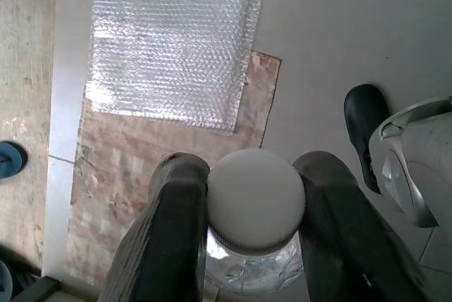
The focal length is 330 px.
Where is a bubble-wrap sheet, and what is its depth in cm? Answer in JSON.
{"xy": [174, 26], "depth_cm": 60.7}
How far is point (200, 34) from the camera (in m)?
0.603
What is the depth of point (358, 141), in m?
0.583
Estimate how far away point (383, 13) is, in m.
0.548
